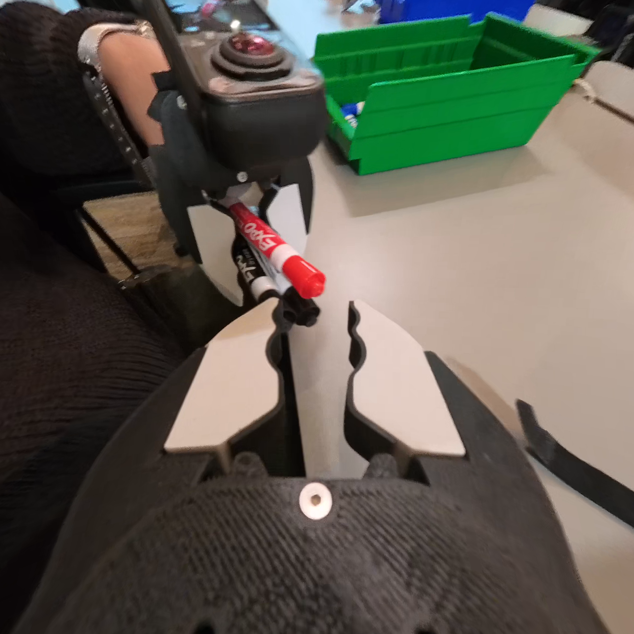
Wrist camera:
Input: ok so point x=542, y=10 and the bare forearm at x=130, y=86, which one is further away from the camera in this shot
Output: point x=542, y=10
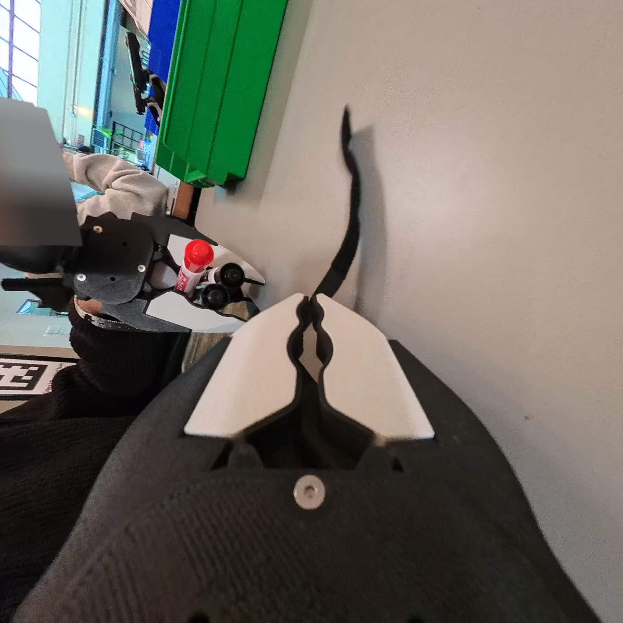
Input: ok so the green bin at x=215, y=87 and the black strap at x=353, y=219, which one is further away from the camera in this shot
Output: the green bin
